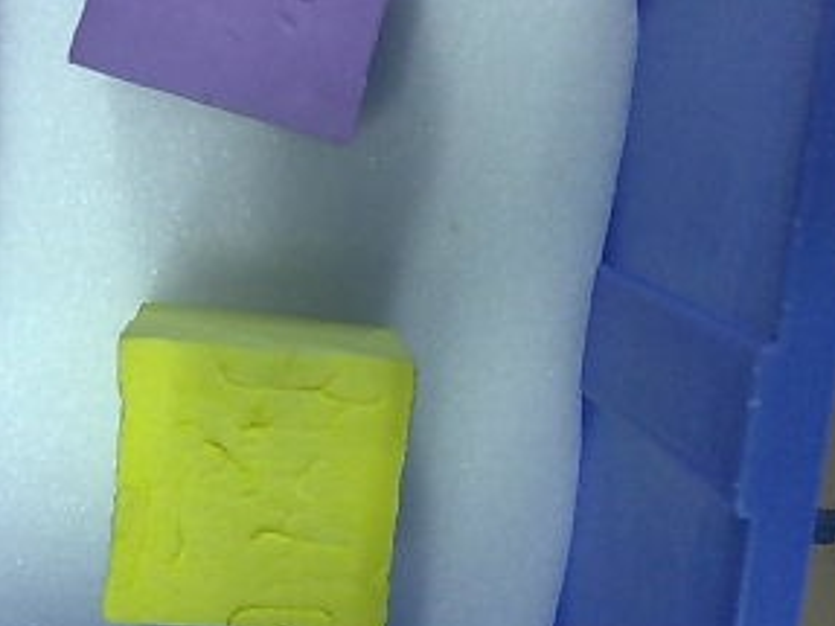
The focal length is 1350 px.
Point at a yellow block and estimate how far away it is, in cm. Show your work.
Location: (263, 435)
Opposite edges: (119, 462), (397, 484)
Size in pixels = √((397 − 119)² + (484 − 462)²) = 279 px
Real size ≈ 5.7 cm
Distance from the camera = focal length × real size ÷ size in pixels = 1350 × 5.7 ÷ 279 = 27.6 cm
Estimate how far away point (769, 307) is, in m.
0.234
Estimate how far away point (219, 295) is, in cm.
33.1
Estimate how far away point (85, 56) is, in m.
0.265
